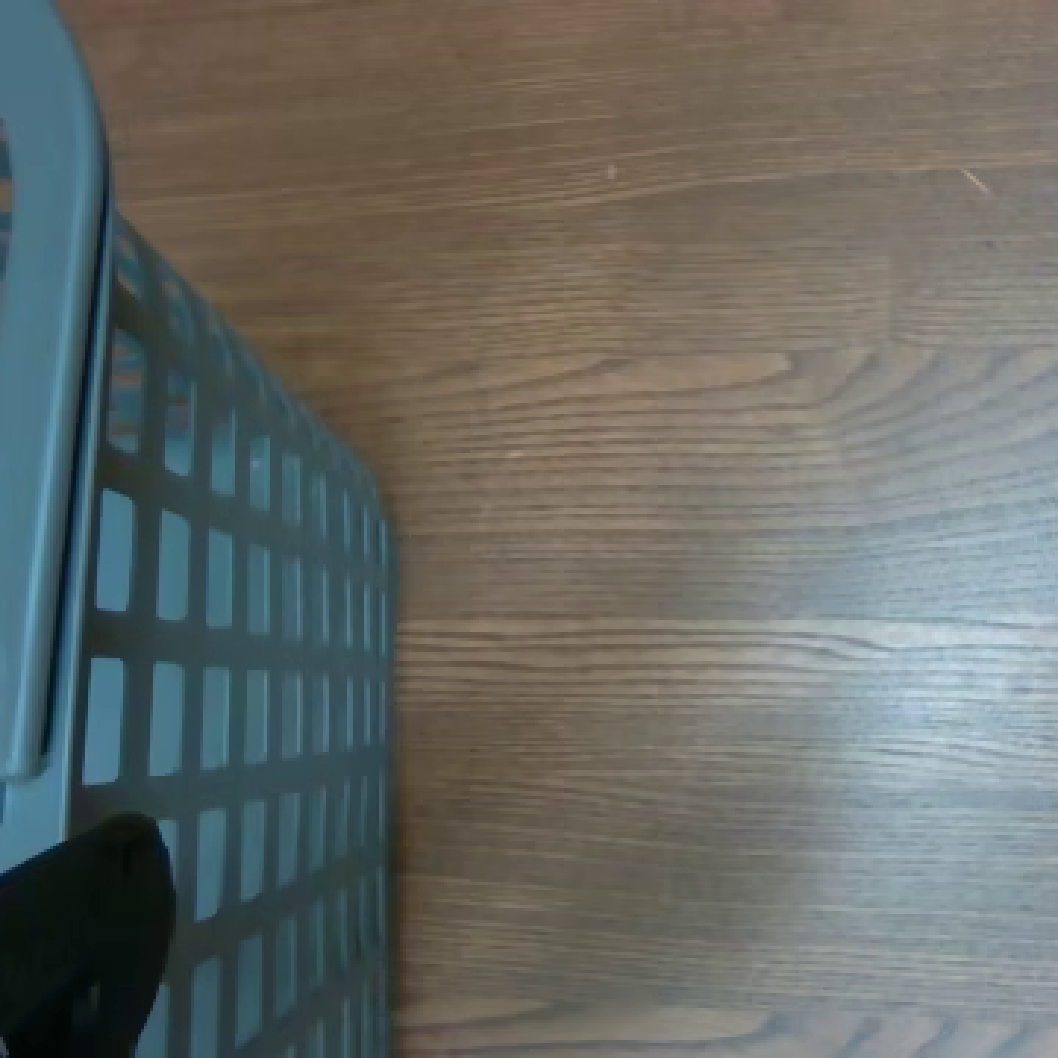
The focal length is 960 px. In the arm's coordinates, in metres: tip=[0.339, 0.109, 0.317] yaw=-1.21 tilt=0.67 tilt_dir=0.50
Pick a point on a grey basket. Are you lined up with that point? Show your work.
Grey basket: at (54, 533)
Going straight down, the gripper lands at: (741, 762)
Gap right in the image ≈ -0.105 m
Gap up in the image ≈ 0.044 m
Image right, in the arm's axes = (cos(yaw), sin(yaw)) = (cos(-1.21), sin(-1.21)) = (0.353, -0.936)
Image up, in the arm's axes = (-sin(yaw), cos(yaw)) = (0.936, 0.353)
Move = gap right × image right + gap up × image up = -0.105 × (0.353, -0.936) + 0.044 × (0.936, 0.353) = (0.004, 0.114) m
Goal = tip + move = (0.339, 0.109) + (0.004, 0.114) = (0.343, 0.223) m
Length of the move = √(0.004² + 0.114²) = 0.114 m
Lined up (within 0.02 m)? 0.114 ≥ 0.02, so no
